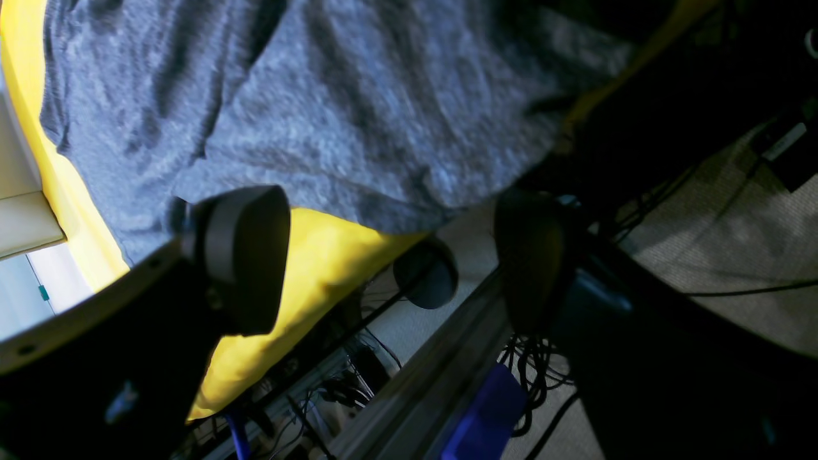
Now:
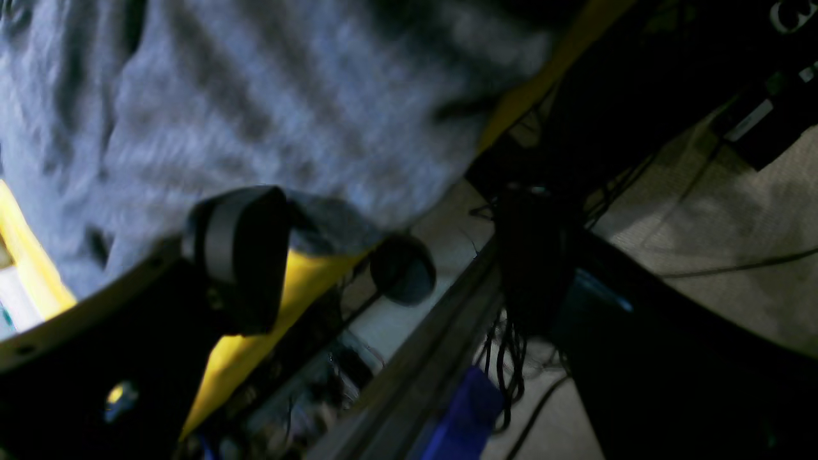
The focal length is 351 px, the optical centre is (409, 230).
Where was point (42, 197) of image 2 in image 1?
[116, 175]
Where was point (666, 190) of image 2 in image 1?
[700, 206]
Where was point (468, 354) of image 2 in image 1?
[492, 354]
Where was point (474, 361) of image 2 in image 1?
[498, 360]
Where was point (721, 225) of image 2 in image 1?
[757, 245]
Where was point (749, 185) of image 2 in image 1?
[783, 206]
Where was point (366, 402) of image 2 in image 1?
[395, 388]
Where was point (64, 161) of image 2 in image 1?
[148, 142]
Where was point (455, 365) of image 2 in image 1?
[481, 360]
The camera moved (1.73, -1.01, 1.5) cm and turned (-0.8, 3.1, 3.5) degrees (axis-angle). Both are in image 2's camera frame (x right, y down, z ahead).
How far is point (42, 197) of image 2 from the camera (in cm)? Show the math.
Match in image 1: (116, 175)
Lens distortion: small
Corrected for the turn = (116, 175) rotated by (0.8, -3.1, -3.5) degrees = (78, 187)
Disparity in x = 78 - 42 = 36 px
Pixels from centre = 78 - 409 = -331 px
Depth = (focal length * move right - pixels from centre * move ahead) / disparity = (351 * 1.73 - (-331) * 1.5) / 36 = (607.23 - (-496.5)) / 36 = 1103.73 / 36 = 30.7 cm
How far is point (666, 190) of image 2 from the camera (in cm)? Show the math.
Match in image 1: (700, 206)
Lens distortion: small
Corrected for the turn = (700, 206) rotated by (0.8, -3.1, -3.5) degrees = (668, 186)
Disparity in y = 186 - 190 = -4 px, too small to triangulate
Depth: about 65.9 cm
